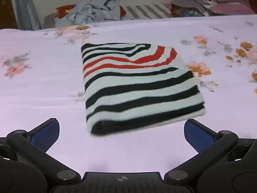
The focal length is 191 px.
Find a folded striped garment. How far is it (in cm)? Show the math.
Location: (135, 87)
Opposite edges: (84, 90), (198, 82)
Apparent span = sqrt((198 - 84)**2 + (90 - 82)**2) = 114 px
Physical span ~ 22.0 cm
Distance = focal length * physical span / apparent span = 191 * 22.0 / 114 = 36.9 cm
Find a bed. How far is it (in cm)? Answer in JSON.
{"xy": [21, 102], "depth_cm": 38.2}
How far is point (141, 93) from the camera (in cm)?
33.7
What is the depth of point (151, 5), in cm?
198.7
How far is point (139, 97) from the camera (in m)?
0.331
